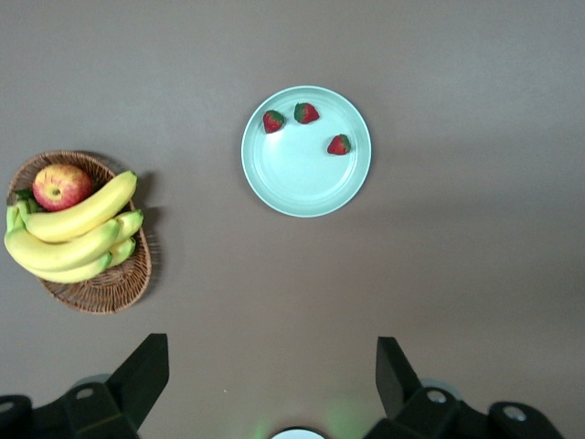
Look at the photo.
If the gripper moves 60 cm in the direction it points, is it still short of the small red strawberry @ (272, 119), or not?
No.
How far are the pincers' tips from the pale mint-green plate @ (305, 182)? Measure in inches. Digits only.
16.9
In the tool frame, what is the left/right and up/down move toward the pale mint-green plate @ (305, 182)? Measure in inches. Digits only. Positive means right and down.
(1.0, -3.6)
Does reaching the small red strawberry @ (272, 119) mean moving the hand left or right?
left
